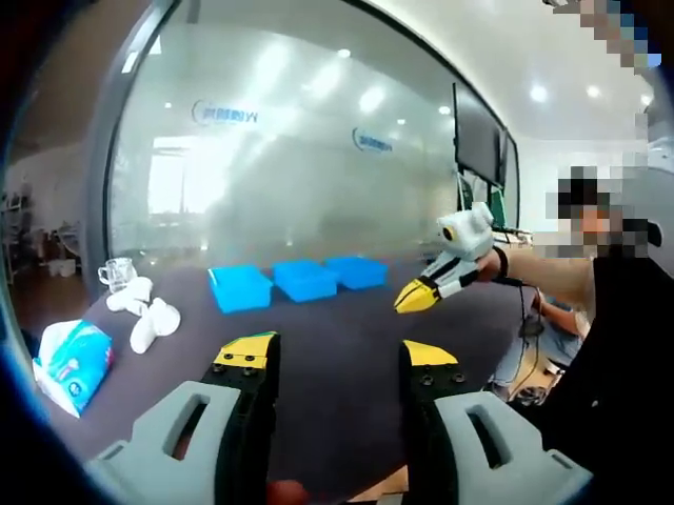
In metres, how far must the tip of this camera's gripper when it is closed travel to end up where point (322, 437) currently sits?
0.138

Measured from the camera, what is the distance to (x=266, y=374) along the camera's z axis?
7.9cm

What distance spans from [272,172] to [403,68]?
39.82 inches

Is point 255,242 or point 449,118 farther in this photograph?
point 449,118

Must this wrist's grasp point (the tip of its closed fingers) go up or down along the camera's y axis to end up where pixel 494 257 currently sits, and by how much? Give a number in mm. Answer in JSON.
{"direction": "up", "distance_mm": 33}

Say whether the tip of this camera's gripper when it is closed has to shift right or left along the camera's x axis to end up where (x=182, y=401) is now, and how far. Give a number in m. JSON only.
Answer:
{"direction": "left", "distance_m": 0.056}

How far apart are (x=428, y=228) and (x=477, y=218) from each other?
977 mm

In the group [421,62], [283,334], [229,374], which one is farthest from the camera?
[421,62]

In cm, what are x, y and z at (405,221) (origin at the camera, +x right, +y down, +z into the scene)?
(31.8, -12.6, 110.0)

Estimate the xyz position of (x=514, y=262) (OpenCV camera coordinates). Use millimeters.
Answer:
(299, 28, 306)

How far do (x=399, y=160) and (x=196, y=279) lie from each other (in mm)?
1007

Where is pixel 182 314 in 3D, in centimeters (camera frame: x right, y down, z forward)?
(-34.2, 14.4, 37.1)

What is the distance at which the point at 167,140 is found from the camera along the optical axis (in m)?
0.487

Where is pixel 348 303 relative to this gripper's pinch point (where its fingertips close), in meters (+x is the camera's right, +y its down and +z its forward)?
(0.014, 0.085, 0.394)

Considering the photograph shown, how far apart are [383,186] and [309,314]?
2.376 ft

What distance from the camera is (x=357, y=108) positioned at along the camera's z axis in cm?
84.7

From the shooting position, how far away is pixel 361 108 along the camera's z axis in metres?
0.858

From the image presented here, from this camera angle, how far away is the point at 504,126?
201.8 cm

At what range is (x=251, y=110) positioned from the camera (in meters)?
0.621

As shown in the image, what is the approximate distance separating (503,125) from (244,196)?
3.044 metres

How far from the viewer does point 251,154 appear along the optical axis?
0.656 metres

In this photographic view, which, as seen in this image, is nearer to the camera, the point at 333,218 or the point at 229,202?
the point at 229,202

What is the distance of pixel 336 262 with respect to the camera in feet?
2.354

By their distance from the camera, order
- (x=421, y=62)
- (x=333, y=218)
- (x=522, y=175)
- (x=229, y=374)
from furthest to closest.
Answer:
(x=522, y=175) > (x=421, y=62) > (x=333, y=218) > (x=229, y=374)

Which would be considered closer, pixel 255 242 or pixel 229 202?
pixel 229 202

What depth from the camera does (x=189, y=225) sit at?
1.912 feet

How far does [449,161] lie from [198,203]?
1390mm
